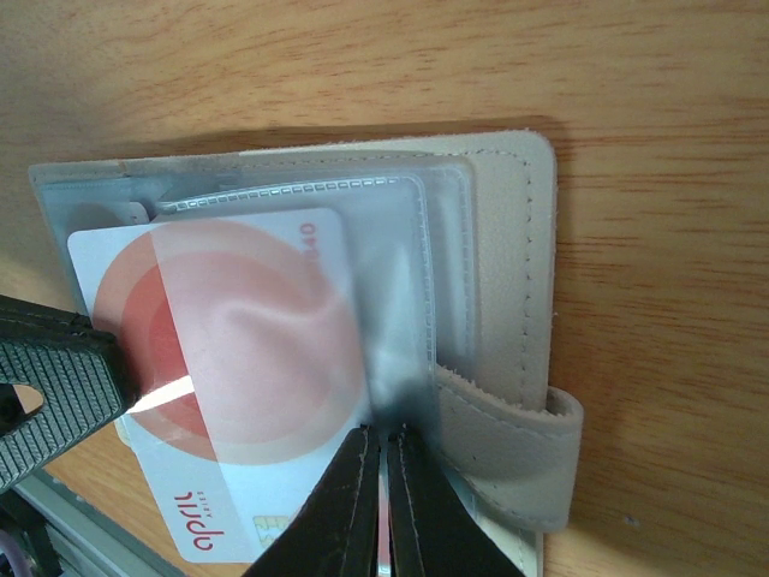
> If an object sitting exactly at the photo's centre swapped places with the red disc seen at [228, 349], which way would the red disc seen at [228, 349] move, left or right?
Right
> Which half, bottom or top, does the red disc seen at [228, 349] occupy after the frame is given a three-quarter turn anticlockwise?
Top
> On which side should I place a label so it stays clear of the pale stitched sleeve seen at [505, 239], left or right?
Left
